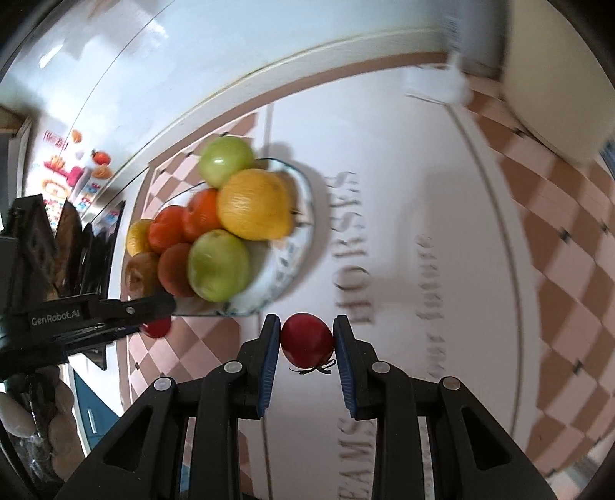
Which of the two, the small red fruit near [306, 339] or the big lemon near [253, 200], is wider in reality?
big lemon
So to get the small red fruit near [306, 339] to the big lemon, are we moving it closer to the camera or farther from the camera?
farther
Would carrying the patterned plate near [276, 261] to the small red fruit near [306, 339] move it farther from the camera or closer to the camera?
closer
